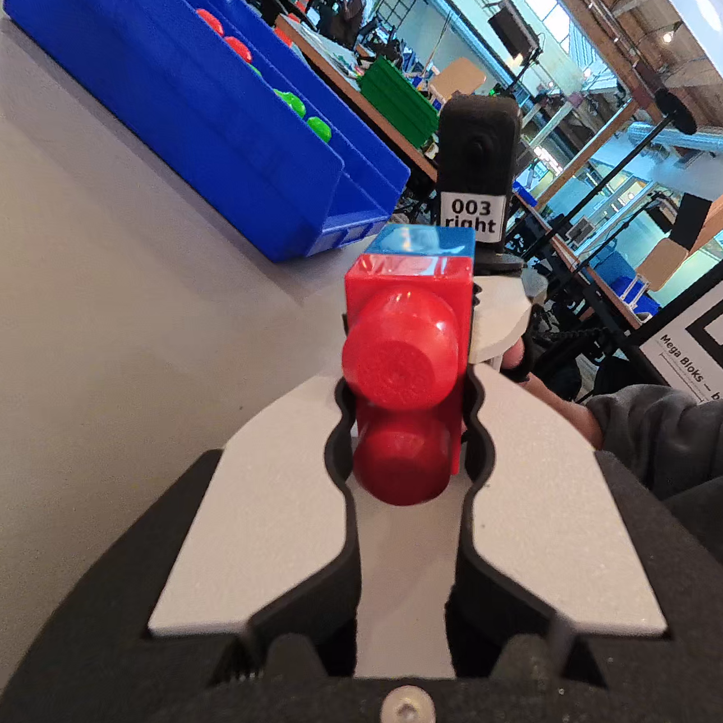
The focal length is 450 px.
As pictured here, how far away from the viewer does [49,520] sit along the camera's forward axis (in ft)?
0.54

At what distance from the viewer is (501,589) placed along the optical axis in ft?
0.20

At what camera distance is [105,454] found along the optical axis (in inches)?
7.59

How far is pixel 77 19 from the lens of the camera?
1.240 ft

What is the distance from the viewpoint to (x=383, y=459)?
111 millimetres

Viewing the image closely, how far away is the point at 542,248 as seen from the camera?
148.08 inches

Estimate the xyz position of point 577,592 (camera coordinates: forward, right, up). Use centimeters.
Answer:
(5.9, 3.2, -3.4)

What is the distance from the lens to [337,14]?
5056mm

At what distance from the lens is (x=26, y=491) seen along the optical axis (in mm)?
167

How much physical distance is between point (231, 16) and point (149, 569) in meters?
0.61

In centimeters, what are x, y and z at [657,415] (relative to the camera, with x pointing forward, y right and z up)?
(40.9, 29.6, -5.6)

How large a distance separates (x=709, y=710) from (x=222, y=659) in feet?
0.20

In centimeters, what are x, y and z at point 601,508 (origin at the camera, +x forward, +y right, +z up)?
(7.2, 4.3, -2.6)

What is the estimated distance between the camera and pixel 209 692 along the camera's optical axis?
0.05 m
